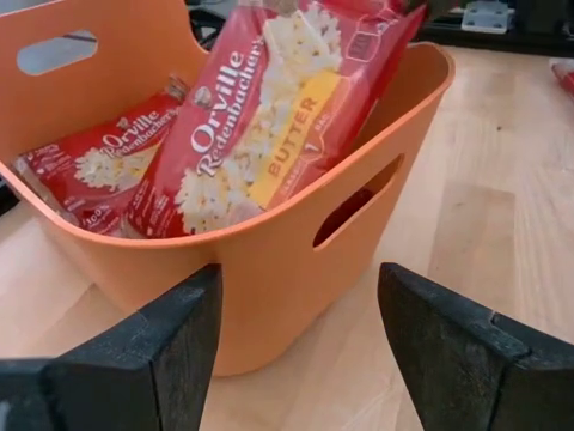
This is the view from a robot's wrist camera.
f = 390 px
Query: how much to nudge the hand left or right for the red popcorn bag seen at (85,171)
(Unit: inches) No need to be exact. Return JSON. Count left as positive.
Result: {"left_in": 5}
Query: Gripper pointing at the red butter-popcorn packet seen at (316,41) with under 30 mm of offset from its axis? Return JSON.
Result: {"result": false}
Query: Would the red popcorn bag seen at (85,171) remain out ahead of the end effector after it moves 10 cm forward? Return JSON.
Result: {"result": true}
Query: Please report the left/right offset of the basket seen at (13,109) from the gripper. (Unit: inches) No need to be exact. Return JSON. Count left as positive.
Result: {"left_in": 8}
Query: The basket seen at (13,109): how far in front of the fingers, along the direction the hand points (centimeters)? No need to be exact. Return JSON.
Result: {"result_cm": 19}
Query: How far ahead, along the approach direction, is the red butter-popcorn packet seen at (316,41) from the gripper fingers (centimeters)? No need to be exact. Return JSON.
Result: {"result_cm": 8}
